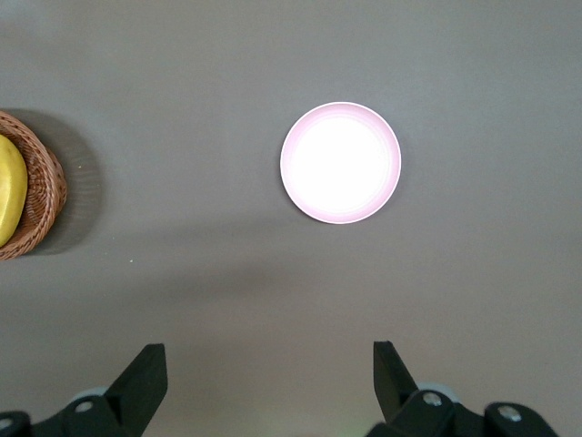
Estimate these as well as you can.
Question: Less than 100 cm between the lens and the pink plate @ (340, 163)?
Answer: Yes.

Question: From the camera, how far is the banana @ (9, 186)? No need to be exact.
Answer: 55 cm.

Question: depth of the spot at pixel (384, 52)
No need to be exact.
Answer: 57 cm.

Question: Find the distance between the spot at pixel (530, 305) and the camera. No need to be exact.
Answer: 62 cm.

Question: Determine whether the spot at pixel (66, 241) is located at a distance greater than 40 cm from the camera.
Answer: Yes.

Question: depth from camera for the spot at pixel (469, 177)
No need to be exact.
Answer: 59 cm.

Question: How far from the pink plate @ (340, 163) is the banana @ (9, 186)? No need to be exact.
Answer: 53 cm.

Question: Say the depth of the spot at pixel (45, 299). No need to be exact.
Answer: 64 cm.

